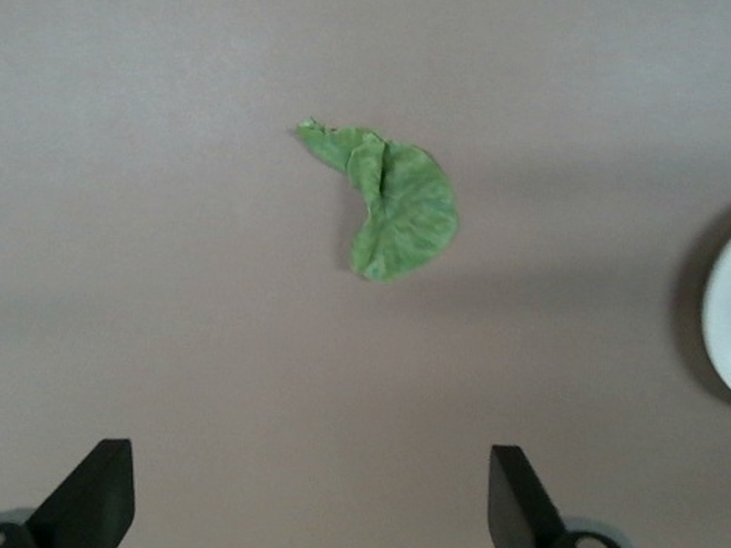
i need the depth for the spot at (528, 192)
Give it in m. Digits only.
0.480
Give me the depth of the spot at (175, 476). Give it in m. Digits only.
0.530
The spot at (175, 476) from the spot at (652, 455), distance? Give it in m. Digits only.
0.415
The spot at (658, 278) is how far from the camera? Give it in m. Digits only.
0.500
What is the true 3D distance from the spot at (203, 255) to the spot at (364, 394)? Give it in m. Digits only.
0.177
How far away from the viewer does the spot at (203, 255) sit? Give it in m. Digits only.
0.485
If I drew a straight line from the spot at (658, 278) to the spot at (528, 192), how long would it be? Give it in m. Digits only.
0.131
